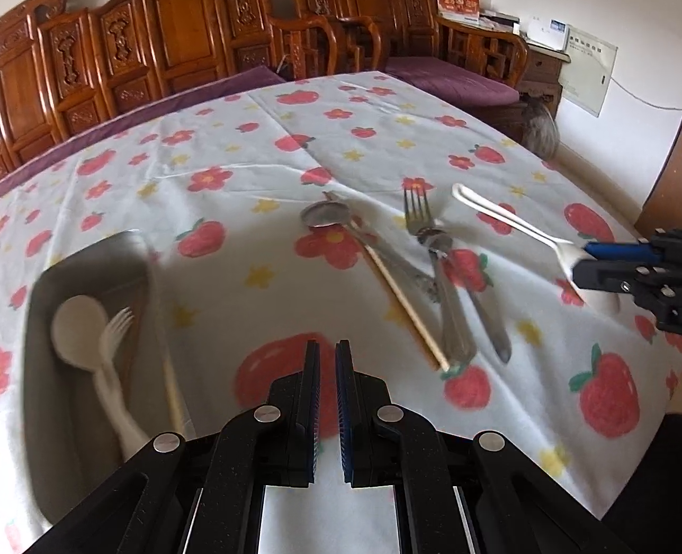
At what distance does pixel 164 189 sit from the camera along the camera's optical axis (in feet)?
1.129

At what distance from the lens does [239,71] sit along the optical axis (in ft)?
3.357

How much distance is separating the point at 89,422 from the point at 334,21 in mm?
882

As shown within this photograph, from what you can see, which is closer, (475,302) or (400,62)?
(475,302)

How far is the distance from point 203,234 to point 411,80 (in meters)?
0.873

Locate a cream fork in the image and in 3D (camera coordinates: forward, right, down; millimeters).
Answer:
(115, 333), at (198, -167, 43)

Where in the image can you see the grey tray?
(64, 439)

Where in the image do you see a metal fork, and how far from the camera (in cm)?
(427, 248), 28.0 cm

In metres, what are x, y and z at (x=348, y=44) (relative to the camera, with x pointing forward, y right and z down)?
(0.809, 0.029, -0.704)

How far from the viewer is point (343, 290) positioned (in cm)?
25.1

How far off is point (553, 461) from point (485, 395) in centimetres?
7.3

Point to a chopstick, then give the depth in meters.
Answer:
(403,304), 0.241 meters

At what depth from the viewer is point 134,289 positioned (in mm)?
241

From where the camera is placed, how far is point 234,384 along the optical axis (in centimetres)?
19.9

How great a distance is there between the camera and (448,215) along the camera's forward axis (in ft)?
1.025

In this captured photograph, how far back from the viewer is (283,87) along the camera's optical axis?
57.8cm

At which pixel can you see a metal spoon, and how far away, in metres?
(326,215), 0.306 metres

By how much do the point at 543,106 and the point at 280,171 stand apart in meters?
1.665

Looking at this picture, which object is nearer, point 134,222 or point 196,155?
point 134,222

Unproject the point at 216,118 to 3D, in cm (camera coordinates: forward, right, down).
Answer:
(48.2, -21.1, -27.1)

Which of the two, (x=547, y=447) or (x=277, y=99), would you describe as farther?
(x=277, y=99)

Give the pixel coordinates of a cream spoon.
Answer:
(78,328)

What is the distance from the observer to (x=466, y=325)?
23.0 cm
